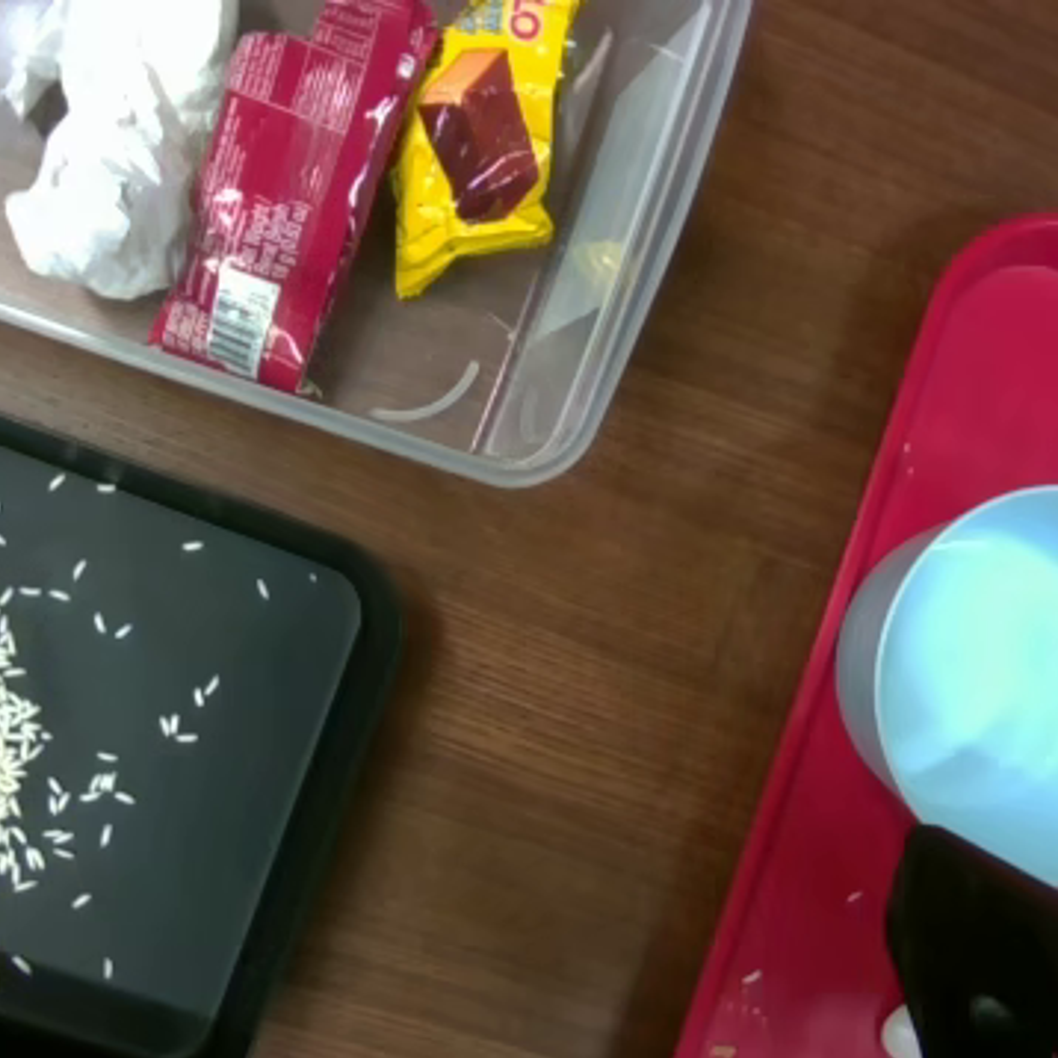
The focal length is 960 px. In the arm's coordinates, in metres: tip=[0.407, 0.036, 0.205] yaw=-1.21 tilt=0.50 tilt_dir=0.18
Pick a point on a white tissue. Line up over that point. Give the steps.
White tissue: at (131, 54)
Where the gripper would land: (364, 665)
Offset right in the image ≈ -0.067 m
Offset up in the image ≈ 0.168 m
Image right, in the arm's axes = (cos(yaw), sin(yaw)) = (cos(-1.21), sin(-1.21)) = (0.353, -0.936)
Image up, in the arm's axes = (-sin(yaw), cos(yaw)) = (0.936, 0.353)
Move = offset right * image right + offset up * image up = -0.067 * (0.353, -0.936) + 0.168 * (0.936, 0.353) = (0.134, 0.122) m
Goal = tip + move = (0.407, 0.036) + (0.134, 0.122) = (0.541, 0.158) m
Length of the move = sqrt(0.134^2 + 0.122^2) = 0.181 m
Lined up already (within 0.02 m)? 0.181 >= 0.02, so no
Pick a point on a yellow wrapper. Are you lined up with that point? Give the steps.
Yellow wrapper: at (480, 122)
Where the gripper would land: (364, 665)
Offset right in the image ≈ 0.029 m
Offset up in the image ≈ 0.155 m
Image right, in the arm's axes = (cos(yaw), sin(yaw)) = (cos(-1.21), sin(-1.21)) = (0.353, -0.936)
Image up, in the arm's axes = (-sin(yaw), cos(yaw)) = (0.936, 0.353)
Move = offset right * image right + offset up * image up = 0.029 * (0.353, -0.936) + 0.155 * (0.936, 0.353) = (0.155, 0.028) m
Goal = tip + move = (0.407, 0.036) + (0.155, 0.028) = (0.562, 0.064) m
Length of the move = sqrt(0.155^2 + 0.028^2) = 0.158 m
Lined up (within 0.02 m)? 0.158 >= 0.02, so no
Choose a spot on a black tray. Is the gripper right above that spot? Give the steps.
Black tray: at (205, 929)
Where the gripper would land: (364, 665)
Offset right in the image ≈ -0.049 m
Offset up in the image ≈ -0.083 m
Image right, in the arm's axes = (cos(yaw), sin(yaw)) = (cos(-1.21), sin(-1.21)) = (0.353, -0.936)
Image up, in the arm's axes = (-sin(yaw), cos(yaw)) = (0.936, 0.353)
Move = offset right * image right + offset up * image up = -0.049 * (0.353, -0.936) + (-0.083) * (0.936, 0.353) = (-0.095, 0.017) m
Goal = tip + move = (0.407, 0.036) + (-0.095, 0.017) = (0.312, 0.053) m
Length of the move = sqrt((-0.095)^2 + 0.017^2) = 0.097 m
Lined up (within 0.02 m)? 0.097 >= 0.02, so no
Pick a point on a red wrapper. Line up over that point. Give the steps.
Red wrapper: at (317, 90)
Where the gripper would land: (364, 665)
Offset right in the image ≈ -0.016 m
Offset up in the image ≈ 0.158 m
Image right, in the arm's axes = (cos(yaw), sin(yaw)) = (cos(-1.21), sin(-1.21)) = (0.353, -0.936)
Image up, in the arm's axes = (-sin(yaw), cos(yaw)) = (0.936, 0.353)
Move = offset right * image right + offset up * image up = -0.016 * (0.353, -0.936) + 0.158 * (0.936, 0.353) = (0.142, 0.071) m
Goal = tip + move = (0.407, 0.036) + (0.142, 0.071) = (0.549, 0.107) m
Length of the move = sqrt(0.142^2 + 0.071^2) = 0.159 m
Lined up already (within 0.02 m)? 0.159 >= 0.02, so no
